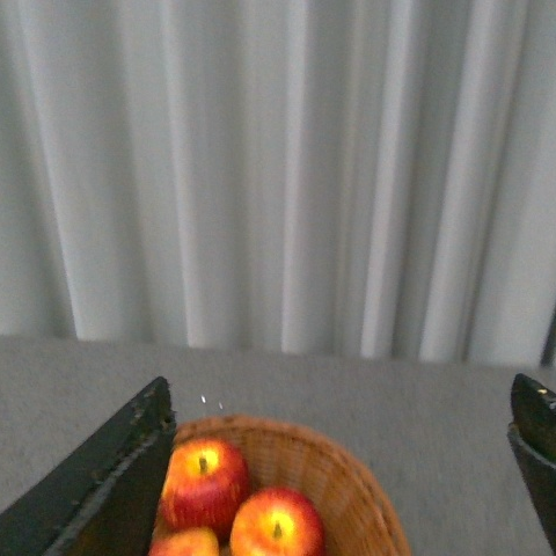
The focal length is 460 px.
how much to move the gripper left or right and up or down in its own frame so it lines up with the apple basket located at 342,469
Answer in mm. 34 mm to the right, 239 mm down
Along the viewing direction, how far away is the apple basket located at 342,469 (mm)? 364 mm
